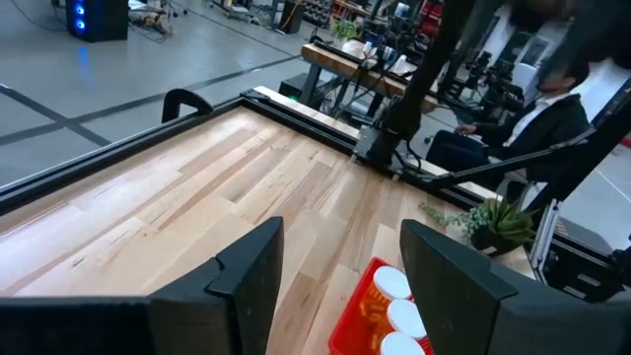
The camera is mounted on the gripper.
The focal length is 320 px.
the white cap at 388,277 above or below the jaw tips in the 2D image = below
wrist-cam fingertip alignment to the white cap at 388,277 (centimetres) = 7.2 to the right; 17.9 down
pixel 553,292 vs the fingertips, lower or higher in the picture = lower
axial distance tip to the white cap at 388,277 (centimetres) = 21.6
